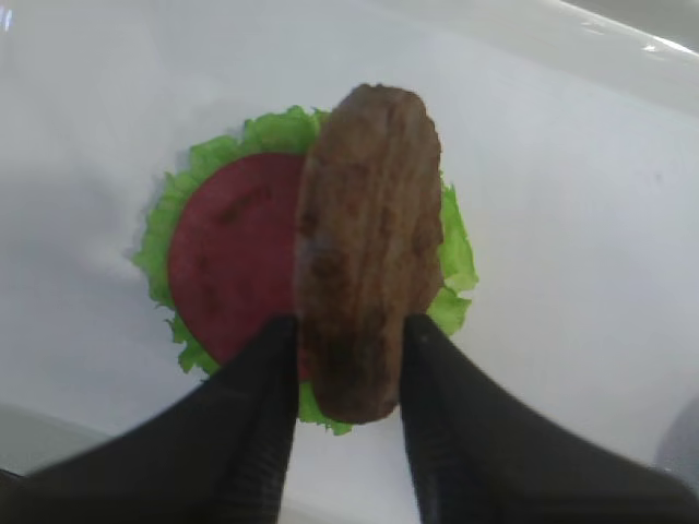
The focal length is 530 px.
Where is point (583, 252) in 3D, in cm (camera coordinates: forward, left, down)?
(21.6, -9.3, 0.3)

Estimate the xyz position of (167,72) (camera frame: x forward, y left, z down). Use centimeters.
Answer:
(20.8, 7.2, -6.7)

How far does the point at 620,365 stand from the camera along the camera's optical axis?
0.22 m

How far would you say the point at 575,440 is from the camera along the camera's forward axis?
0.07 m

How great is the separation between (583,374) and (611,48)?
130mm

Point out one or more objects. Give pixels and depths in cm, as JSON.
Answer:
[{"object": "dark brown patty", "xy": [365, 262], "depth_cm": 10.6}]

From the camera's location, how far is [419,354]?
98 mm

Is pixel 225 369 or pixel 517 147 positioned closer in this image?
pixel 225 369

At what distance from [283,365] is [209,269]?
3.81 inches

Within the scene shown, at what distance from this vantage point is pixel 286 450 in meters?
0.11

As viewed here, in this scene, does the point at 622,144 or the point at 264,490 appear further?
the point at 622,144

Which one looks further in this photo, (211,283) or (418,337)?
(211,283)

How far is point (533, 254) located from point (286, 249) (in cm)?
10.2

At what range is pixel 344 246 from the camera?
10.3 cm

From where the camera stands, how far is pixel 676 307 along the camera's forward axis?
219mm

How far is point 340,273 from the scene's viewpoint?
0.10 m

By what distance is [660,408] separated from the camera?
22.4cm

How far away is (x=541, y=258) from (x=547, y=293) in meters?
0.01
